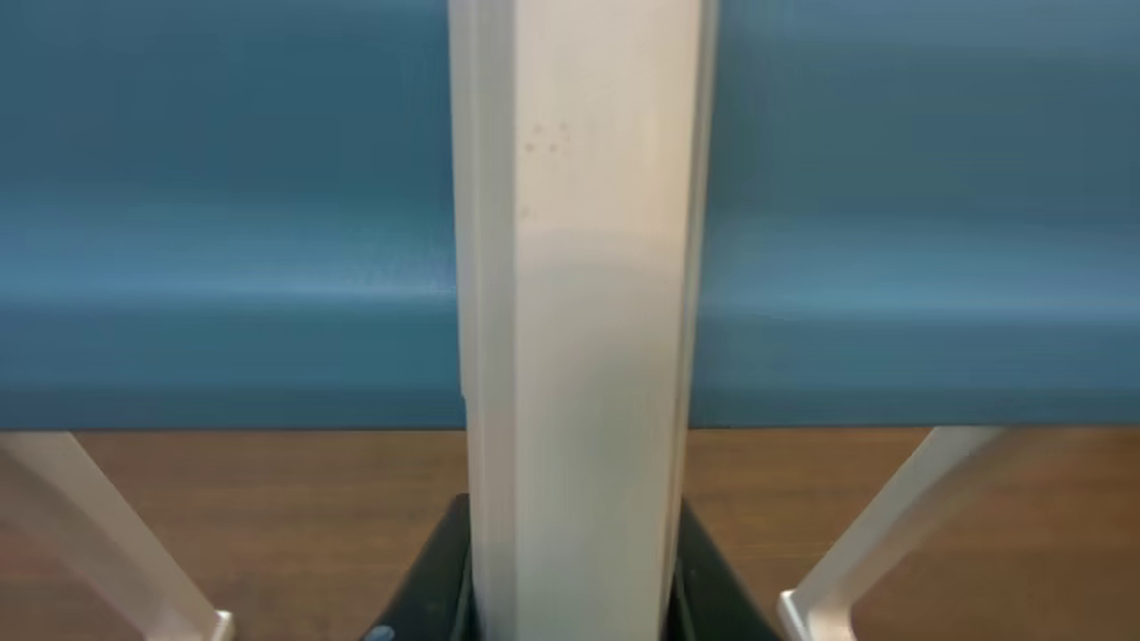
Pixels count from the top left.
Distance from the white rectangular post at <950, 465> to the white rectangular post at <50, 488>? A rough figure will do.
26 centimetres

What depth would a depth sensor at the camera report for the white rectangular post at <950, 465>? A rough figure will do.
17 centimetres

